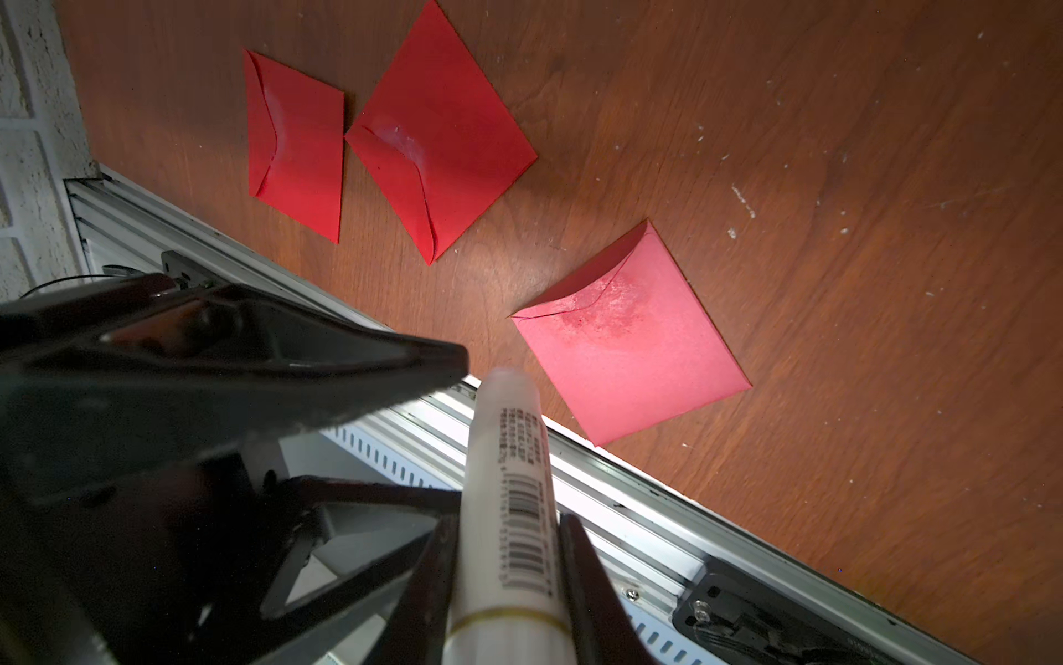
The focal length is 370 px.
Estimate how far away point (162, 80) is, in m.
0.326
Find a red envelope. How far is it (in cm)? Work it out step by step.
Position in the image: (618, 331)
Edges: (579, 268), (672, 417)
Span in pixels = √((672 - 579)² + (417 - 268)²) = 176 px
Physical span ≈ 10.6 cm
Distance = focal length × physical span / span in pixels = 370 × 10.6 / 176 = 22.3 cm
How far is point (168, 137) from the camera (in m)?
0.349
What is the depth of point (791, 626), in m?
0.247
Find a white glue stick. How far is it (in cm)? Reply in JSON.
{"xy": [507, 627], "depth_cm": 6.5}
